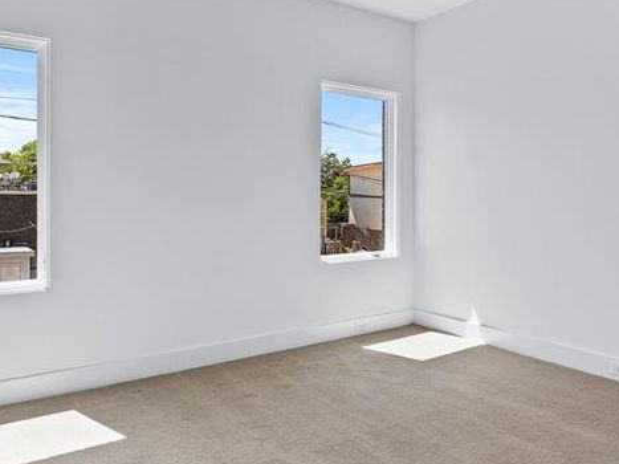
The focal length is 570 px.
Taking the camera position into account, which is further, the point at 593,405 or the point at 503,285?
the point at 503,285

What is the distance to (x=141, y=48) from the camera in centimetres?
368

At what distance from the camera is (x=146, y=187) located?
3751mm

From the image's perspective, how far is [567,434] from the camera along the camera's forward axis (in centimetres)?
299

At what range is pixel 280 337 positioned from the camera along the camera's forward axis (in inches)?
175

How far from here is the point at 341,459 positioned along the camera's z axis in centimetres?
272

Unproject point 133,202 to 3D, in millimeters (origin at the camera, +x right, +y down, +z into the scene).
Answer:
(-1142, -200, 3703)

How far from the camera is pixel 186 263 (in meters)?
3.96

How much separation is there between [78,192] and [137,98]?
714mm

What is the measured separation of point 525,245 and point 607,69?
138 centimetres

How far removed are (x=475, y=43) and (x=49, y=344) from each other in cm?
386

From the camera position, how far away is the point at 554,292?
416cm

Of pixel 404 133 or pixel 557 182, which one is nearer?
pixel 557 182

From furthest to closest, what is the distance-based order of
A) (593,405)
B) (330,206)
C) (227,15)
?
(330,206), (227,15), (593,405)

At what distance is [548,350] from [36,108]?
383cm

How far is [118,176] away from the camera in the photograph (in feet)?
11.9

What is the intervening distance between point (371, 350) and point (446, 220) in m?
1.33

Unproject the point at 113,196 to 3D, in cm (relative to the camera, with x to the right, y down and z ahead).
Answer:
(-124, -23, 362)

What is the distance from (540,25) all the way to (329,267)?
2.46 m

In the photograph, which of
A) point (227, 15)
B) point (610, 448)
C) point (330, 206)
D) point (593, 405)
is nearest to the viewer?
point (610, 448)

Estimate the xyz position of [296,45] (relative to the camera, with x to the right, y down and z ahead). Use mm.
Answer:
(-105, -1480, 4433)

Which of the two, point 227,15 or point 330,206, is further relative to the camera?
point 330,206

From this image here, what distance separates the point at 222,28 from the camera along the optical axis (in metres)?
4.02
